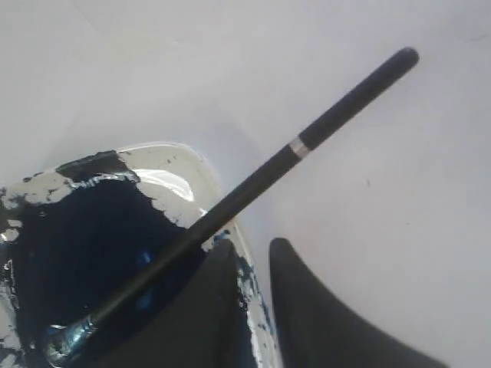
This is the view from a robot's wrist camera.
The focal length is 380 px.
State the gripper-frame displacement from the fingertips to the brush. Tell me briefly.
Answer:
It's 118 mm left, 121 mm down and 93 mm forward.
